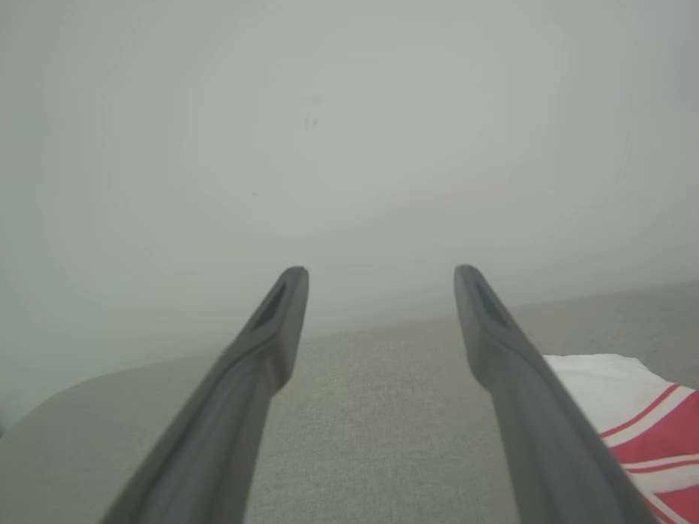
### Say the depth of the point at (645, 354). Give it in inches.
Approximately 12.9 inches

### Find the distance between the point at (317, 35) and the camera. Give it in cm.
Approximately 49.8 centimetres

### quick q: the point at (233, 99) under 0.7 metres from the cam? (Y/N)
Y

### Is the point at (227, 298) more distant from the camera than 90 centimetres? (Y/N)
N

